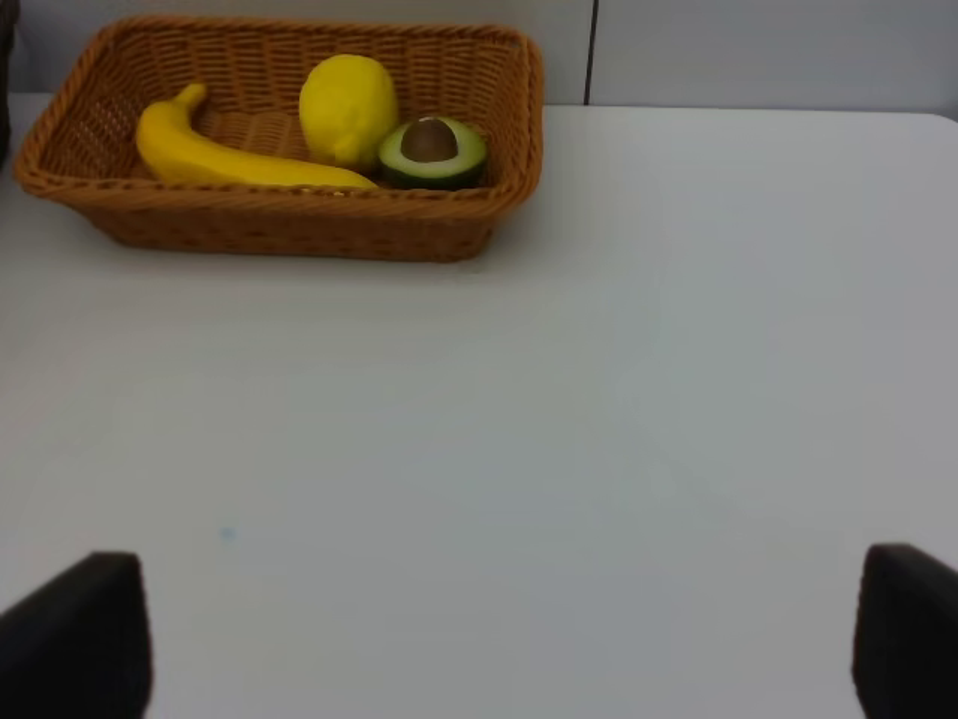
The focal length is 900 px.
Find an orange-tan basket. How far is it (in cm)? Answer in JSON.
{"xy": [286, 223], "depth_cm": 51.3}
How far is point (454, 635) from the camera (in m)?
0.384
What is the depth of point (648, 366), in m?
0.491
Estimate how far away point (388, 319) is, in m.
0.517
